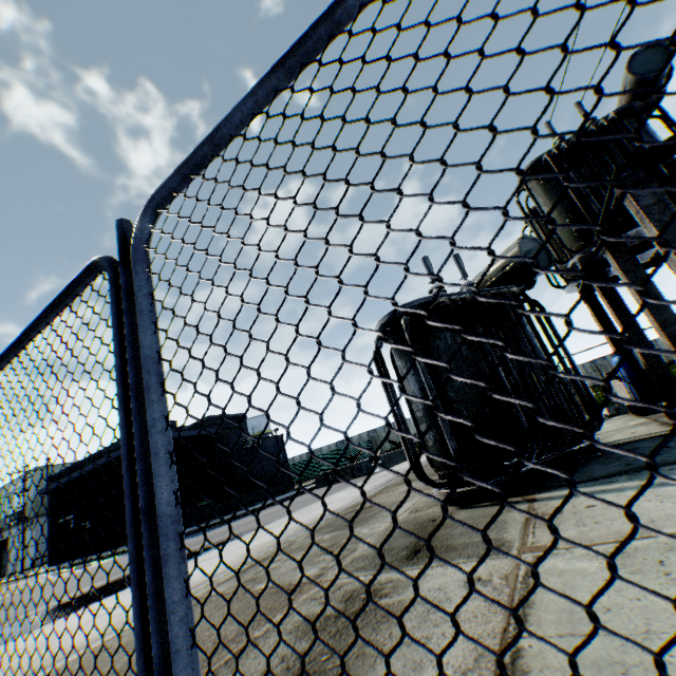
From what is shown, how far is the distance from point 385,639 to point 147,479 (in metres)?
1.78

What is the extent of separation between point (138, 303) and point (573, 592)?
259 cm

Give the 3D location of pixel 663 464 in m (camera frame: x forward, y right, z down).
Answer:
(3.58, 3.45, 1.34)

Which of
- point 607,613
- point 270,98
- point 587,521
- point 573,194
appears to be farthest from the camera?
point 573,194

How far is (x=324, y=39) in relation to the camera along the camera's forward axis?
0.99m

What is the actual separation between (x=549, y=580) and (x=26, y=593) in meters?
20.3

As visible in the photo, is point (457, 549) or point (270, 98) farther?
point (457, 549)

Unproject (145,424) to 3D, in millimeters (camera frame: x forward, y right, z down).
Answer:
(1176, -671, 299)

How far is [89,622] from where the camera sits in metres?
4.57

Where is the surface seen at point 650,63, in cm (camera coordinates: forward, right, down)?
(762, 703, -618)

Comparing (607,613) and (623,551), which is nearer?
(607,613)

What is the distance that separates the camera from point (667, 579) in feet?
5.58

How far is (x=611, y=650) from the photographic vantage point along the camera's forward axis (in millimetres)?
1370

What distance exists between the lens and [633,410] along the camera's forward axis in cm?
748

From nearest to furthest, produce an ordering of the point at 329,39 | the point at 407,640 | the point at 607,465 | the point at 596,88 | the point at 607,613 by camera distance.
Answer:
the point at 596,88, the point at 329,39, the point at 607,613, the point at 407,640, the point at 607,465

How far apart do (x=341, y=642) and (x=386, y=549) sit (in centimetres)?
172

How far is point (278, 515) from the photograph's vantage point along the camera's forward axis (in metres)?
12.9

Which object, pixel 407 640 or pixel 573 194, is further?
pixel 573 194

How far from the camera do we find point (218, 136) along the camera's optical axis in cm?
117

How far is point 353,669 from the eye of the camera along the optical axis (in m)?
1.77

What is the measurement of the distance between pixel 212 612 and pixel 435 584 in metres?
2.39

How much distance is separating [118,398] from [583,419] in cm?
548

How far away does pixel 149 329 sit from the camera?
1.23 meters
